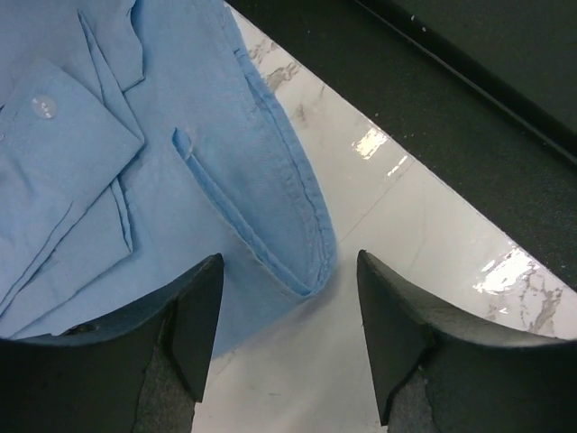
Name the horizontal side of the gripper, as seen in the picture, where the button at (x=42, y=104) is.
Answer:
Left.
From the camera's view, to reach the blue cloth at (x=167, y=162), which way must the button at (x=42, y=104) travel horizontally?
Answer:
Right.
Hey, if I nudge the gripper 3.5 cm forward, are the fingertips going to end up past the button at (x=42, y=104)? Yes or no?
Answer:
No.
